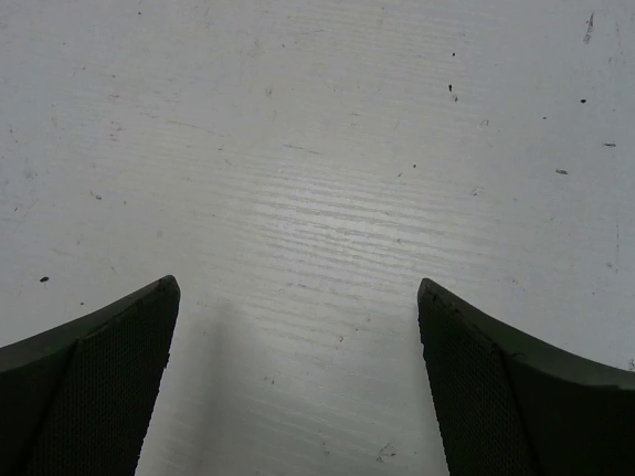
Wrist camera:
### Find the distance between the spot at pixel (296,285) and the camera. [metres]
0.169 m

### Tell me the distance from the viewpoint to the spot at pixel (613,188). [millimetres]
163 mm

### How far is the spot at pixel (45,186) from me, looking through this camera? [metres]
0.198 m

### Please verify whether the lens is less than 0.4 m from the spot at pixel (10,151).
yes

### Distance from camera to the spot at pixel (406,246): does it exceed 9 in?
no

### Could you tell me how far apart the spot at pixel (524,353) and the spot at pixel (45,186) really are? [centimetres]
20.7 cm

